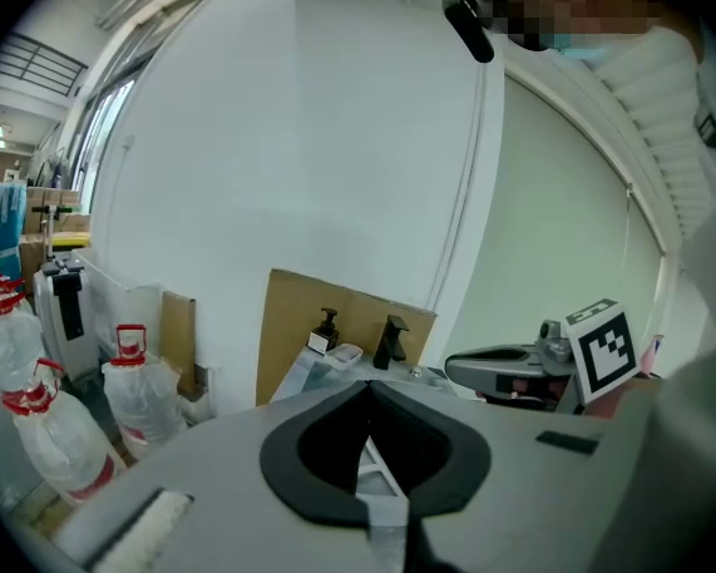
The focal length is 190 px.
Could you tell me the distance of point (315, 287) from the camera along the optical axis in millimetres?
641

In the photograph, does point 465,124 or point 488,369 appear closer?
point 488,369

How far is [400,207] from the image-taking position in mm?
615

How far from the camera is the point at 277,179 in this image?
603 mm

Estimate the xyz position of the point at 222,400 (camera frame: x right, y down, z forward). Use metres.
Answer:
(-0.693, 0.580, 0.764)

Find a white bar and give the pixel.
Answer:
(379, 465)

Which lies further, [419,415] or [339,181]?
[339,181]

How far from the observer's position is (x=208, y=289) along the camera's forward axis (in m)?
0.676

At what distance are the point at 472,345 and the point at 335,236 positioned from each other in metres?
0.801

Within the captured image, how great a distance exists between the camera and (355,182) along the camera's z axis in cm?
60.2

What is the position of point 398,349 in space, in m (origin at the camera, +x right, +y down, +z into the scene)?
(0.108, 0.169, 0.488)

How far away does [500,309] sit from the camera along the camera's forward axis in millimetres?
788

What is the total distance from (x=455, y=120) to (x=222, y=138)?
0.951m

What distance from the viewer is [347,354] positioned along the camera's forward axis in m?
0.558

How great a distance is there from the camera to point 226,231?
63.6 centimetres

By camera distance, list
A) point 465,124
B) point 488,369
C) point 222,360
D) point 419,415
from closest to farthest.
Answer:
point 419,415, point 488,369, point 465,124, point 222,360

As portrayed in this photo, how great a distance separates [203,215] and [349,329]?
74.4 cm

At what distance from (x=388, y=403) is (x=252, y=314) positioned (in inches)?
29.01
